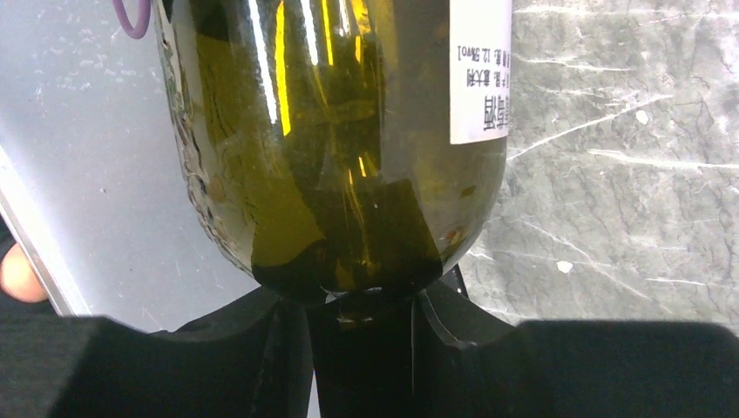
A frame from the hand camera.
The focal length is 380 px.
(1) Less than 10 cm between the lens and the spot at (646, 245)? Reply YES or NO.
Solution: NO.
(2) What's the depth of the spot at (394, 192) in this frame? No need to be exact.
Solution: ~8 cm.
(3) Relative to the camera, is the spot at (42, 161) farther off than the spot at (368, 316)? Reply YES or NO.
Solution: YES.
(4) how far away is the spot at (586, 381) from the camera in this shot
No need to be exact.
Solution: ~3 cm.
(5) From the spot at (394, 192), how far is the spot at (42, 161)? No need to be exact.
Solution: ~54 cm.
(6) depth from camera for the spot at (398, 74)
No need to be exact.
Solution: ~8 cm.
(7) How far is the spot at (646, 245) from the spot at (586, 381)? No need to be exact.
Solution: ~26 cm.
